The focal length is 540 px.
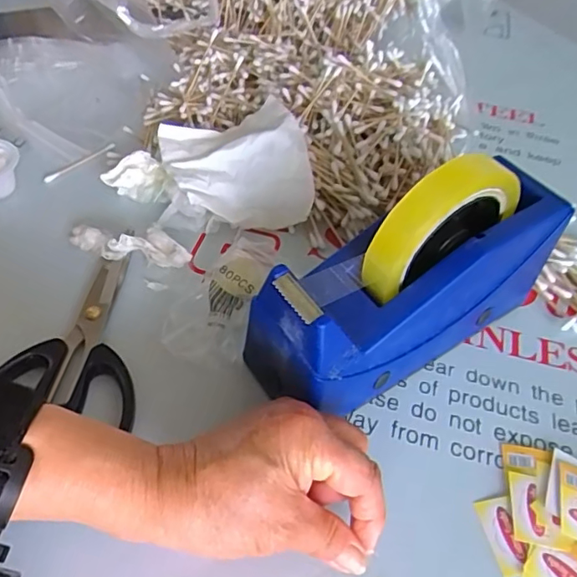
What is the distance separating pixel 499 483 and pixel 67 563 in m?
0.239

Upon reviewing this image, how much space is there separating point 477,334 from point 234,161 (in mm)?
229

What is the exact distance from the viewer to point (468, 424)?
0.342 m

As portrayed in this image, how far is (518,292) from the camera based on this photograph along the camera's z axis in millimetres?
383

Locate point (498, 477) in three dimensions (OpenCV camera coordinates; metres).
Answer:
(0.124, 0.112, 0.322)

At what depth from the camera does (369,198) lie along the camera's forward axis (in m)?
0.415

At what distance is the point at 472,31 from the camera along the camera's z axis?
27.47 inches

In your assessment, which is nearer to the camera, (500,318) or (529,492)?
(529,492)

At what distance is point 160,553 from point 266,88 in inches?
15.92

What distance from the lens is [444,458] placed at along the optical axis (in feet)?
1.077

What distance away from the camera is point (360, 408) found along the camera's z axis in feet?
1.116

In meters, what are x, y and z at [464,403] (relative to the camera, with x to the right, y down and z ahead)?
(0.114, 0.075, 0.352)

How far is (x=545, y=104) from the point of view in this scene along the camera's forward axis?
81.8 cm

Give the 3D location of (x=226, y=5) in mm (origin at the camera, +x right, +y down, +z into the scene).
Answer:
(-72, -329, 622)

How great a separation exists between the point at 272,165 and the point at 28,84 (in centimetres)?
28.1

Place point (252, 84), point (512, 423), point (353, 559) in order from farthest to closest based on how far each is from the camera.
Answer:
point (252, 84) > point (512, 423) > point (353, 559)

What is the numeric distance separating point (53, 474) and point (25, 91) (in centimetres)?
43.7

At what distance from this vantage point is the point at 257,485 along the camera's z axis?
236mm

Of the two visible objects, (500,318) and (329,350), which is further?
(500,318)

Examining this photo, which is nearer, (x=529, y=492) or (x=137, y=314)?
(x=529, y=492)

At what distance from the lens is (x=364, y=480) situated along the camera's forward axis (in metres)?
0.258

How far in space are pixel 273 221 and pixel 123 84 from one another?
256 mm

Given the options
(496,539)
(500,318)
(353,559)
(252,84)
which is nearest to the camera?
(353,559)
